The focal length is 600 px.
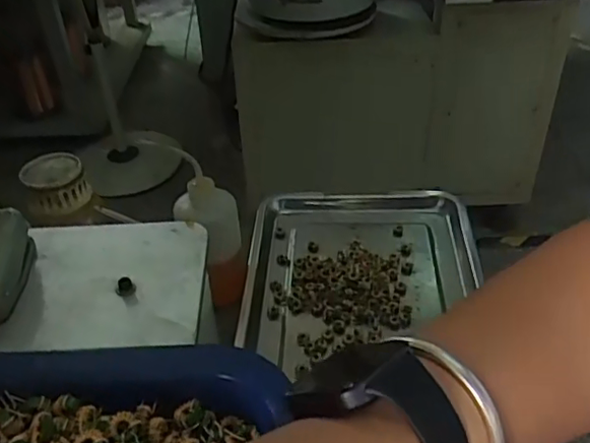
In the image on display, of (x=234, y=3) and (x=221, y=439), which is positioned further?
(x=234, y=3)

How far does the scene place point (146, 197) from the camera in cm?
200.6

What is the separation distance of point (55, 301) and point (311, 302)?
38.8 centimetres

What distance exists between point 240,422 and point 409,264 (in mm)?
523

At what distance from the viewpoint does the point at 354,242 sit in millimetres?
811

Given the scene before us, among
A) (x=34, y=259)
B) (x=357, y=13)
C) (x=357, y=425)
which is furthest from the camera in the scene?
(x=357, y=13)

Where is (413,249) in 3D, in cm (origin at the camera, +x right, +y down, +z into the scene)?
(15.9, 3.7, 80.4)

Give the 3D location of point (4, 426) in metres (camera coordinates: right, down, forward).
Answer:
(-0.138, 0.097, 0.286)

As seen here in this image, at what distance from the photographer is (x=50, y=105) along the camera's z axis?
2.200 m

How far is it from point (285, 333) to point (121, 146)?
1599 millimetres

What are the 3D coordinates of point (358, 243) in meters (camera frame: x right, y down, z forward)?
(0.086, 0.029, 0.812)

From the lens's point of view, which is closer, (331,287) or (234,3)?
(331,287)

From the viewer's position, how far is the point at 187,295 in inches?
15.48

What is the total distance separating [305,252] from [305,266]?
0.036 metres

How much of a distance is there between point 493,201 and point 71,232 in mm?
1469

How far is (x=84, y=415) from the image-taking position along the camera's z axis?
28.1 cm

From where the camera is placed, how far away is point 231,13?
4.698 ft

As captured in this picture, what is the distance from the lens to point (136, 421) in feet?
0.905

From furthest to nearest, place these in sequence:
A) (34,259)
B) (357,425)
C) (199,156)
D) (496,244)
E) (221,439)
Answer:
(199,156), (496,244), (34,259), (221,439), (357,425)

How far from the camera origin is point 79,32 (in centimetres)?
196.1

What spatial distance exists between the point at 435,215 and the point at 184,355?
0.608 m

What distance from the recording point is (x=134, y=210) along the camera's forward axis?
2.010 metres

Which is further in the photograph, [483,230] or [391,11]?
[483,230]
